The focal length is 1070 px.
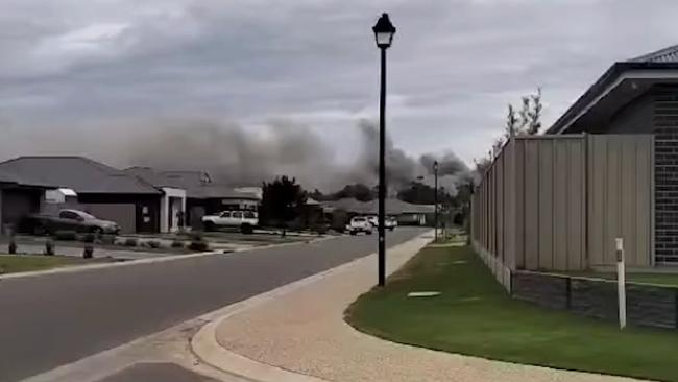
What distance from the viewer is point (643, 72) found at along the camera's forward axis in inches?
665

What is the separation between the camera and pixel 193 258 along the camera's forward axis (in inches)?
1663

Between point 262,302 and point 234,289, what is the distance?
14.6ft

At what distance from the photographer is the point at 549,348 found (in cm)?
1205

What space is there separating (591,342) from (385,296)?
8.45 metres

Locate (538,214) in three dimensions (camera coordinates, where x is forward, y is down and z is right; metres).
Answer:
(19.06, 0.42, 3.56)

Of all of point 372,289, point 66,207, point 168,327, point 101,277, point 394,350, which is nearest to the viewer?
point 394,350

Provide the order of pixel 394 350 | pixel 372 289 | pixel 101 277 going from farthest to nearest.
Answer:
pixel 101 277 > pixel 372 289 > pixel 394 350

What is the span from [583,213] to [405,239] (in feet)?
174

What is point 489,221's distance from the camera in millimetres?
27578

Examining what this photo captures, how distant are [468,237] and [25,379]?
45.4 meters

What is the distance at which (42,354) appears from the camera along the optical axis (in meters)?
13.4

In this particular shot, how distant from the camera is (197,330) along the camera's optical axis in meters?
16.4

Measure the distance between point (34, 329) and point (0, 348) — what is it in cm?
229

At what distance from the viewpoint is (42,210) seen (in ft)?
200

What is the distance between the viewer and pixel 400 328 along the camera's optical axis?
48.6 feet

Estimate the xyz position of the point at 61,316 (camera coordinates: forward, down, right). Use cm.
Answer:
(1811, 213, -470)

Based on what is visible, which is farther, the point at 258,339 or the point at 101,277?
the point at 101,277

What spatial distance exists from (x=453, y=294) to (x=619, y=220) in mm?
3313

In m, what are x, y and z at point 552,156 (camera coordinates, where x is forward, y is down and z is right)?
(19.08, -0.62, 3.80)

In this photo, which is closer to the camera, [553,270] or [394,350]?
[394,350]

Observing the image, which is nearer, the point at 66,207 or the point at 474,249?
the point at 474,249

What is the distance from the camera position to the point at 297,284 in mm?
26500
